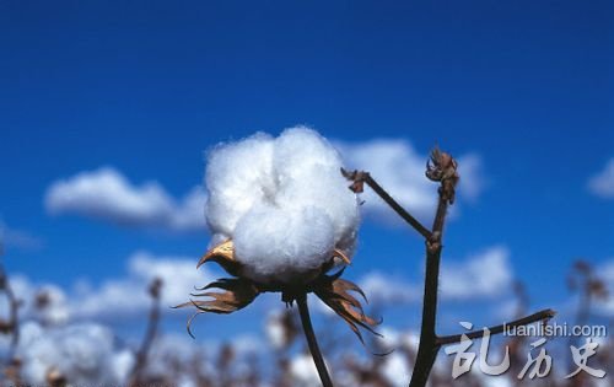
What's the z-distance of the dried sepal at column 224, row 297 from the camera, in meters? Around 0.565 m
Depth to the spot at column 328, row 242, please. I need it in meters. Around 0.559 m
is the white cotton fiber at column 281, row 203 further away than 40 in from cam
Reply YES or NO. NO
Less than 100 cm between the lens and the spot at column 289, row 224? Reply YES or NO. YES
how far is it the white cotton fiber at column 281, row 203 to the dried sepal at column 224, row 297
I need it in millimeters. Around 48 mm
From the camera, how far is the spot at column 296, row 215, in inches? Around 22.3 in
